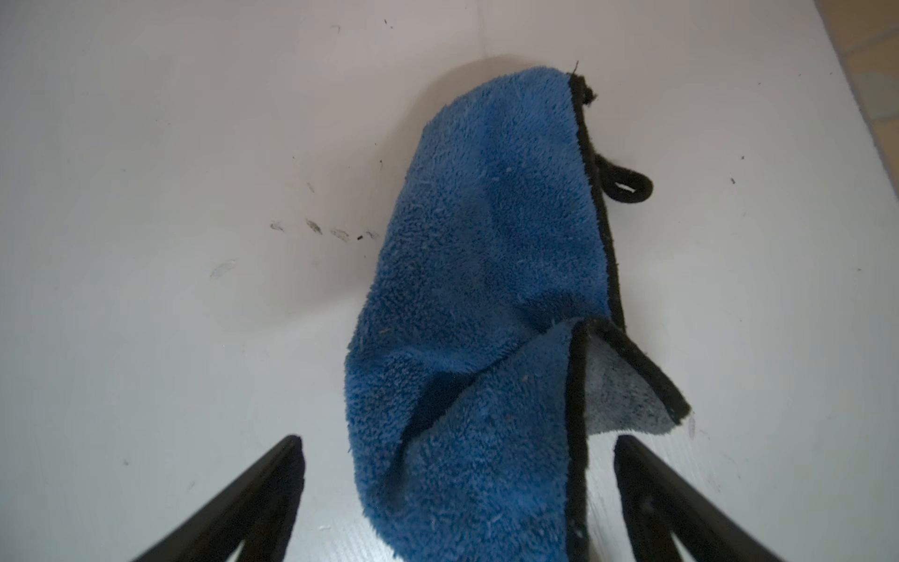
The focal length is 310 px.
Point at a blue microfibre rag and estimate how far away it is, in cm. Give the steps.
Pixel: (494, 361)
Endpoints: (351, 344), (620, 305)
Apparent span = sqrt((620 - 351)^2 + (344 - 305)^2) = 272 px
Actual span ≈ 12.5 cm
Distance from the camera = focal length * actual span / apparent span = 310 * 12.5 / 272 = 14.2 cm
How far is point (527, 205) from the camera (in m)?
0.148
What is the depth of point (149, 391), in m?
0.163
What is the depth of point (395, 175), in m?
0.178
